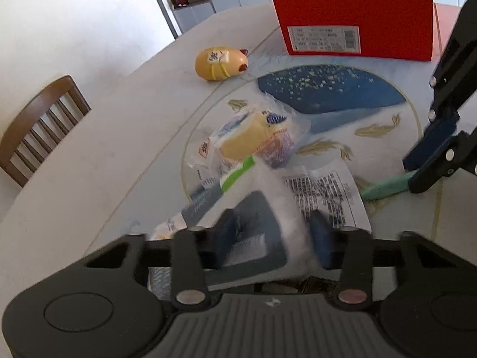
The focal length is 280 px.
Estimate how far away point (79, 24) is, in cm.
86.3
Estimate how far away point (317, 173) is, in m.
0.220
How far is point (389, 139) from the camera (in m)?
0.235
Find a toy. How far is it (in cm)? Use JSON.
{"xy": [216, 62], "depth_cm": 35.7}
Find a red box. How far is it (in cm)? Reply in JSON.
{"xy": [364, 4], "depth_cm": 28.7}
